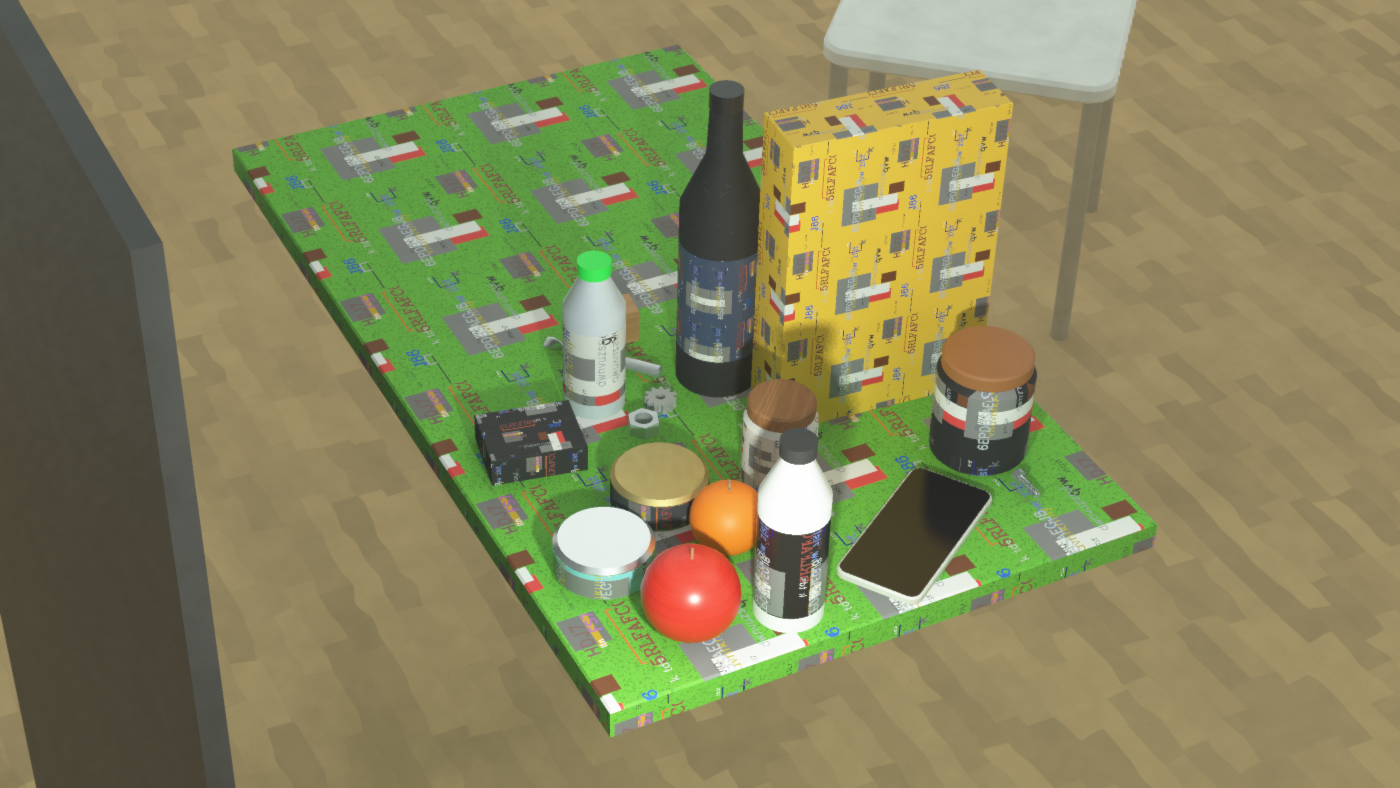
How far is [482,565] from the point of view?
3364mm

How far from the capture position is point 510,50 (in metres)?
4.492

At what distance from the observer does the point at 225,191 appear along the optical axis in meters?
4.093

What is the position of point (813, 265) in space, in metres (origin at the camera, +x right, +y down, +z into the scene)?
(0.097, -0.110, 2.067)

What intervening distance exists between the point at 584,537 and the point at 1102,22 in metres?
1.956

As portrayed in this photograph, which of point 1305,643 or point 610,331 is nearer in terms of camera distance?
point 610,331

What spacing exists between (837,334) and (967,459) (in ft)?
0.516

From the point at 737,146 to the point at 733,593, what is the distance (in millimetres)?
400

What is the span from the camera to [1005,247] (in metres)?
4.018

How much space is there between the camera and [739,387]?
220.7 centimetres

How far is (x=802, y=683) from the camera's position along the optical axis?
10.487 feet

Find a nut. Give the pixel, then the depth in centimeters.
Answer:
(643, 424), 215.1 centimeters

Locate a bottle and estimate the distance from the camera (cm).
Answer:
(718, 257), 211.2 cm

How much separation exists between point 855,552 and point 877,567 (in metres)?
0.025

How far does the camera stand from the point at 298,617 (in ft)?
10.735

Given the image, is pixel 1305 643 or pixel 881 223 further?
pixel 1305 643

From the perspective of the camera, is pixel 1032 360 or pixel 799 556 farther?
pixel 1032 360

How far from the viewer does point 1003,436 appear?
2.095 m

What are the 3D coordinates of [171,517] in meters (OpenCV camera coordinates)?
(-0.340, 0.080, 1.561)
